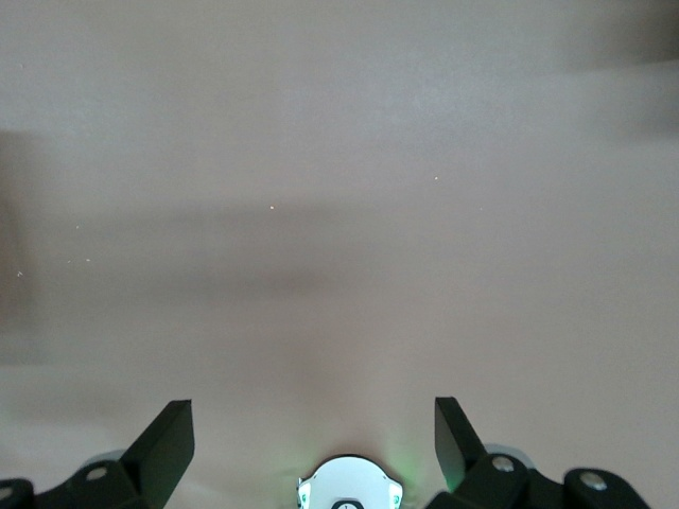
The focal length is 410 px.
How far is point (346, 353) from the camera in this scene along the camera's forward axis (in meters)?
0.677

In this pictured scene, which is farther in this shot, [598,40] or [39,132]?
[39,132]

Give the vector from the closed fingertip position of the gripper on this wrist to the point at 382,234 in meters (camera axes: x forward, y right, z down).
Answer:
(0.456, 0.071, -0.092)

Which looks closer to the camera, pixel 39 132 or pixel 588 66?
pixel 588 66

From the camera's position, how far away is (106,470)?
0.105 metres

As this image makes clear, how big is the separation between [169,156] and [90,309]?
29.7 centimetres

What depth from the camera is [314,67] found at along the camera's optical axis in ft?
1.838

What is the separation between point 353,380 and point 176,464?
57.6 centimetres

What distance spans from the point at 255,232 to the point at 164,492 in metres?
0.524

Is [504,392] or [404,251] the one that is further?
[504,392]

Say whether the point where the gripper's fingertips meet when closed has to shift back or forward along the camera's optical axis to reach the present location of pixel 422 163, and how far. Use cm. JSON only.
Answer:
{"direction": "forward", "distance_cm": 42.4}

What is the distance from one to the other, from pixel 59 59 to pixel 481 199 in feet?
2.076

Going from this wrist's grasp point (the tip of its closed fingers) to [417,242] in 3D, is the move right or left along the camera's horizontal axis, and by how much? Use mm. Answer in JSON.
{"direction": "right", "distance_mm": 124}

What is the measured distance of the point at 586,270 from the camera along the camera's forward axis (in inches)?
24.34

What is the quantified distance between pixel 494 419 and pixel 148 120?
729mm

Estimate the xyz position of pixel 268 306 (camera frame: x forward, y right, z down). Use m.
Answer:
(0.662, -0.118, 0.082)

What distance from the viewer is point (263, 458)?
74.5 centimetres

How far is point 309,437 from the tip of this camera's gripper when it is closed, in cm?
62.2

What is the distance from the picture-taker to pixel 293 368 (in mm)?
690

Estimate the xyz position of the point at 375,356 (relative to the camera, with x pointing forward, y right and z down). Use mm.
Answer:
(676, 54, 166)

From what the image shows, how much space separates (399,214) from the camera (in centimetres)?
61.0

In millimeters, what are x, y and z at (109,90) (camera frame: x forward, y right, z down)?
(583, -333, -237)

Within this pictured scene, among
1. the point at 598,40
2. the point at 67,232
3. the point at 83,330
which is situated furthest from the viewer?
the point at 83,330

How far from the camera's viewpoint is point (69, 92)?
586mm

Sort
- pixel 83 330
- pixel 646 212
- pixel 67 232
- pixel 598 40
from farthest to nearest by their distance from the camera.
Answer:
pixel 83 330 > pixel 67 232 > pixel 646 212 > pixel 598 40

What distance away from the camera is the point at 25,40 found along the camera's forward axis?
57.0 centimetres

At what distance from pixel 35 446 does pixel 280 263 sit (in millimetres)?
606
